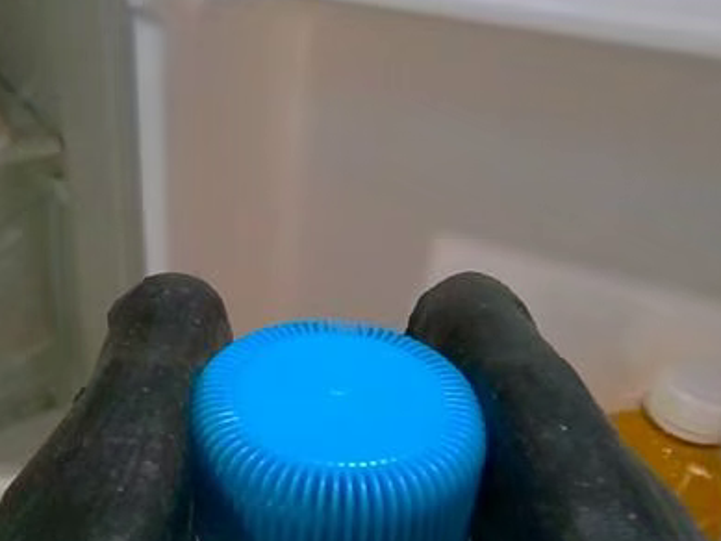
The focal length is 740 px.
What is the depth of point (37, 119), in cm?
42.1
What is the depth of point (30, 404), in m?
0.553
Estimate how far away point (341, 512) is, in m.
0.064
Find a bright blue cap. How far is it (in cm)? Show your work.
Pixel: (340, 436)
Edges: (197, 470), (480, 470)
Size in pixels = 480 − 197 = 283 px
Real size ≈ 2.6 cm
Depth = focal length × real size / size in pixels = 740 × 2.6 / 283 = 6.8 cm
